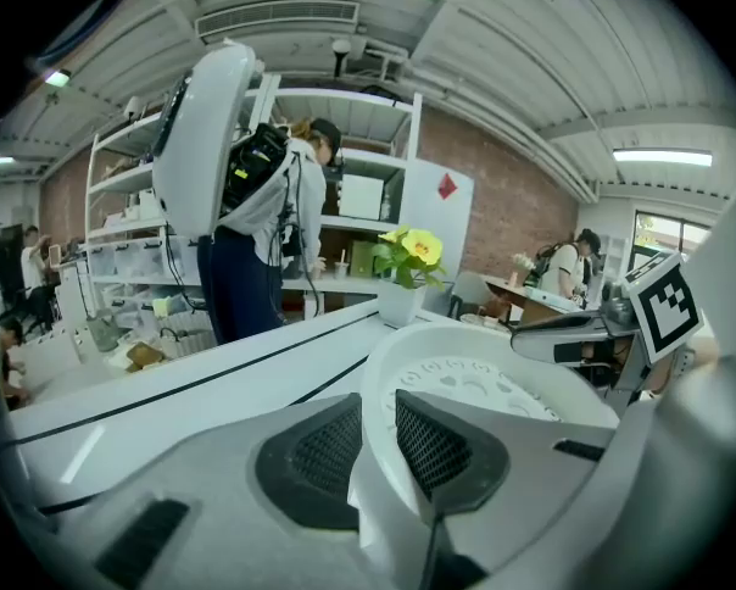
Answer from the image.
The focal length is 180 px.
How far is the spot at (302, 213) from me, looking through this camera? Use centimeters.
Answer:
65.4 cm.
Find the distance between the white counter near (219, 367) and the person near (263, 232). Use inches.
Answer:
Somewhere around 19.9 in.
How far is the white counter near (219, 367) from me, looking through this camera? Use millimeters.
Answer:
155 mm.
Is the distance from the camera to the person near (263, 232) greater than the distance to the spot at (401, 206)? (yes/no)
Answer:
No
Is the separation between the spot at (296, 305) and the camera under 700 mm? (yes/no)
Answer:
No
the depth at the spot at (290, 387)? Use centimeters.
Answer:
I'd say 15.2 cm.
